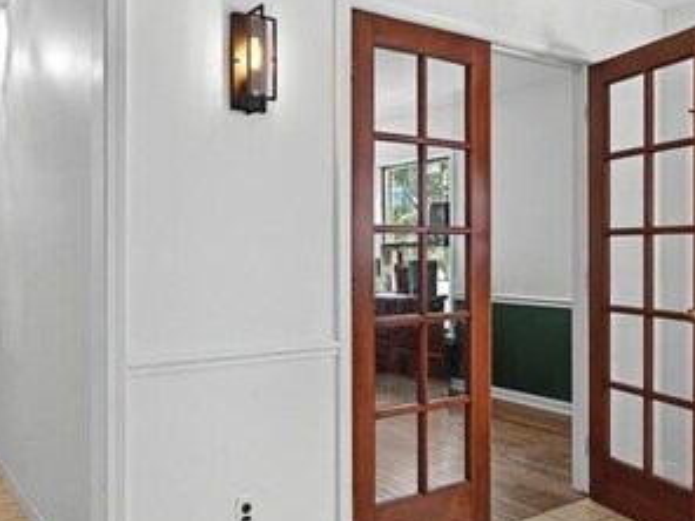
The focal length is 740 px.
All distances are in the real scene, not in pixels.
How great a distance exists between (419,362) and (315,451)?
62 centimetres

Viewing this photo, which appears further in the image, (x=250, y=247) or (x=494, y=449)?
(x=494, y=449)

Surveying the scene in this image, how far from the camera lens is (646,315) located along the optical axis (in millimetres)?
3369

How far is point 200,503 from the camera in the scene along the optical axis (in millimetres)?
2479

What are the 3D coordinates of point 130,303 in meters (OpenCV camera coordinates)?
(-0.69, 0.14, 2.32)

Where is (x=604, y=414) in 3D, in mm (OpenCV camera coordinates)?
(1279, 770, 3746)

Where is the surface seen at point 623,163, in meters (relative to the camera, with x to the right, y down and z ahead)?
(1.42, -0.50, 3.90)

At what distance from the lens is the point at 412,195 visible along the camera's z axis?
11.0 feet

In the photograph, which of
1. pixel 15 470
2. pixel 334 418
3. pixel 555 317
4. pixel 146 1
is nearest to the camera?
pixel 146 1

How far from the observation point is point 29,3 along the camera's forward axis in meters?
3.48

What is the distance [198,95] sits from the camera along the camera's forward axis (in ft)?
8.14

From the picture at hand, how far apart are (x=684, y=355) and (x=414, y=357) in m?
1.72

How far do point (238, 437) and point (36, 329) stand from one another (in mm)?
1341

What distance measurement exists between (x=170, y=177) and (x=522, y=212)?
4.39m

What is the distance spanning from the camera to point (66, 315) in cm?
291

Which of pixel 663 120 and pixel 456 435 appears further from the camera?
pixel 663 120

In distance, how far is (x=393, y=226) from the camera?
3024 mm

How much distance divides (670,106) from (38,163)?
3255 mm

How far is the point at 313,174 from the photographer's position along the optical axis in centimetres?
276

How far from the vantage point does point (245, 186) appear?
259 centimetres

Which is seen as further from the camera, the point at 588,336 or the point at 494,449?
the point at 494,449

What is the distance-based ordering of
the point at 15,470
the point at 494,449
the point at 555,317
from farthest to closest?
the point at 555,317, the point at 494,449, the point at 15,470

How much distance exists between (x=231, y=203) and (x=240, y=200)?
0.04m
